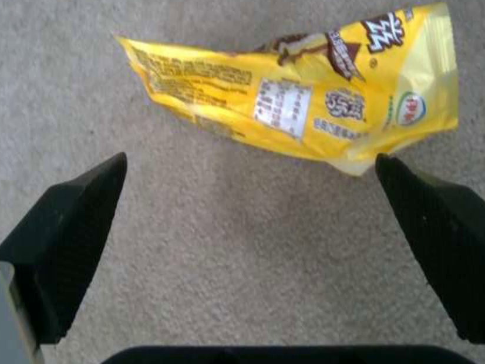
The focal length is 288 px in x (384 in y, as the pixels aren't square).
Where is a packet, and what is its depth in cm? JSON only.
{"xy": [303, 100], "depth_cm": 17.5}
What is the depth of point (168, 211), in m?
0.199
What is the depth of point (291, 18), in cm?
20.8
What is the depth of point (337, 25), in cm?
19.7
